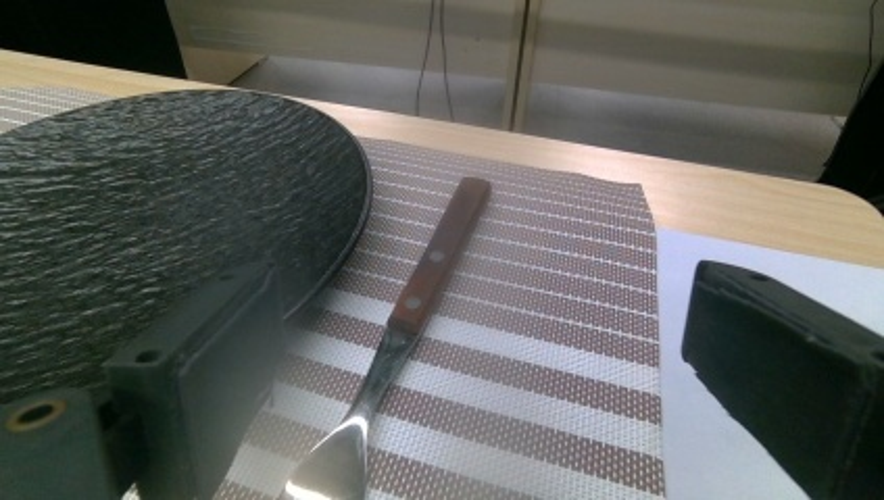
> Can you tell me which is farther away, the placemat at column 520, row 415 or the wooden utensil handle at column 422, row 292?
My answer is the wooden utensil handle.
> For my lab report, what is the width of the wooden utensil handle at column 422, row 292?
My estimate is 1.4 cm.
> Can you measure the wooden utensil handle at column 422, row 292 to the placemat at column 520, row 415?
Looks like 5.8 cm.
